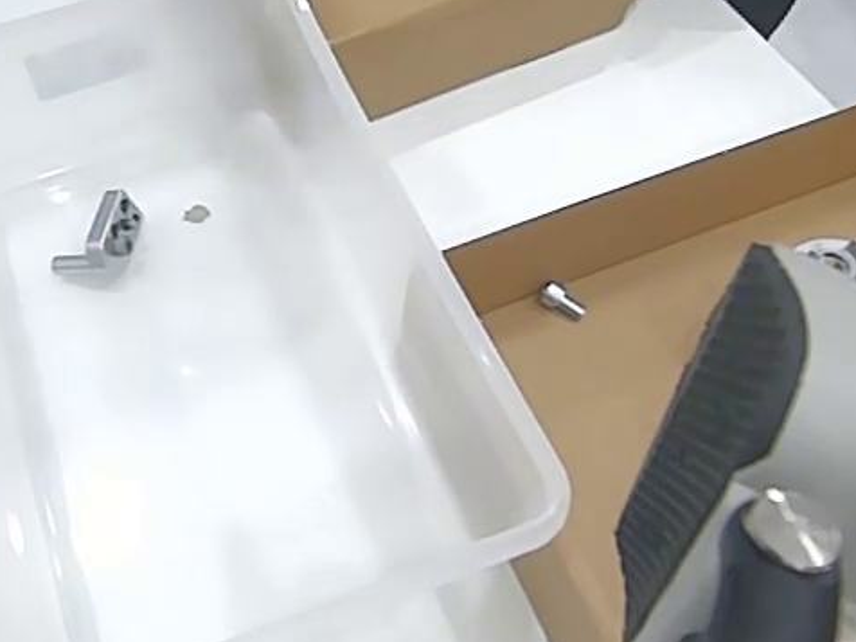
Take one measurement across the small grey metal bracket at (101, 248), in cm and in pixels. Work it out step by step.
Actual size ≈ 4.7 cm
Edges: (78, 279), (135, 203)
Size in pixels = √((135 − 78)² + (279 − 203)²) = 95 px
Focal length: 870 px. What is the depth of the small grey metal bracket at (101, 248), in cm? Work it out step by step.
Distance = focal length × actual size ÷ size in pixels = 870 × 4.7 ÷ 95 = 43.0 cm
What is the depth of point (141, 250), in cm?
43.8
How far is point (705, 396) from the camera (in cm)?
9.5
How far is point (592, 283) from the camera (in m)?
0.435
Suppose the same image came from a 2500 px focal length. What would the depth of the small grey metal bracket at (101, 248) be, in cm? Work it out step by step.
Distance = focal length × actual size ÷ size in pixels = 2500 × 4.7 ÷ 95 = 123.7 cm
